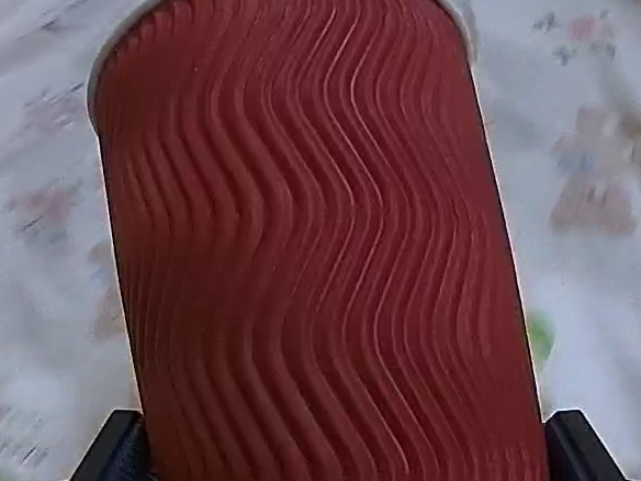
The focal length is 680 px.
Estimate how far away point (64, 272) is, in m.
0.342
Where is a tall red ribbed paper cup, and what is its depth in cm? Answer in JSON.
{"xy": [321, 331], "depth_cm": 9.0}
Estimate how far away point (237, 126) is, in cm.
9.8
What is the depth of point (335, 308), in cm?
9.1
